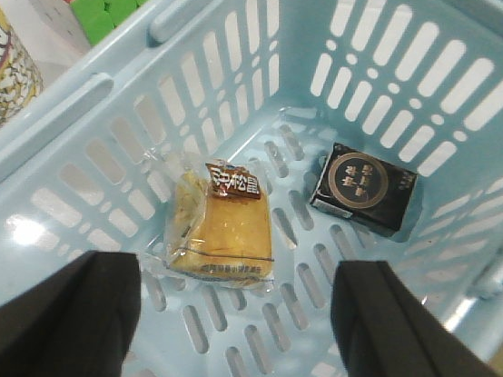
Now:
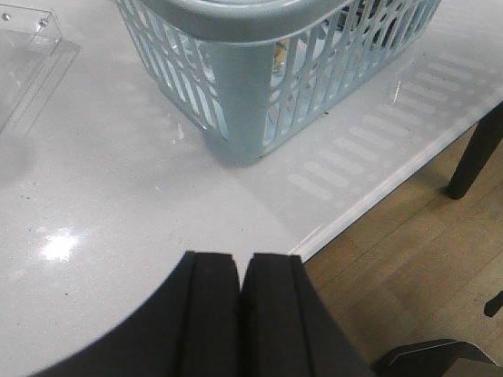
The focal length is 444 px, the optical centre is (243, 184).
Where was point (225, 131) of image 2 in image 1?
out of view
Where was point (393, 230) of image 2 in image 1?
hidden
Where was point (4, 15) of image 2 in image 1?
out of view
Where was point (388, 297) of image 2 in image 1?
hidden
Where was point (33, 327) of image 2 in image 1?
out of view
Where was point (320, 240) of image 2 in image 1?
out of view
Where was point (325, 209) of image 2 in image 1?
out of view
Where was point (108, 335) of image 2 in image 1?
on the gripper
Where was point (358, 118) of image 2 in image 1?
hidden
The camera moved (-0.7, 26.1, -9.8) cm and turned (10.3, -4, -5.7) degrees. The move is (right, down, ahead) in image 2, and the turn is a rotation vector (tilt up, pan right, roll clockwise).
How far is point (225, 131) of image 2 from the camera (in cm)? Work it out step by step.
Same point in image 1: out of view, so can't triangulate
Depth ≈ 36.4 cm
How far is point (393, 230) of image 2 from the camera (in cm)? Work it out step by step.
Same point in image 1: hidden, so can't triangulate
Depth ≈ 121.0 cm
